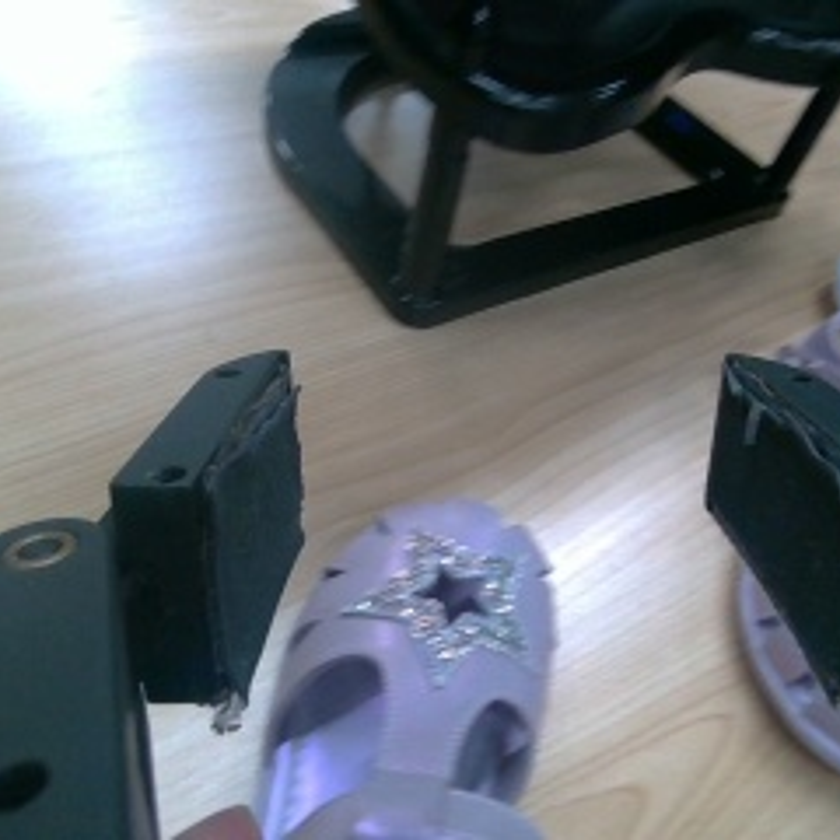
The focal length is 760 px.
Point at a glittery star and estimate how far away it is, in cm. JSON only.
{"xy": [498, 596], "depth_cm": 19.2}
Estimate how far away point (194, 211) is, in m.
0.329
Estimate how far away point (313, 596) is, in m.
0.205
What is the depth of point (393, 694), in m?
0.162
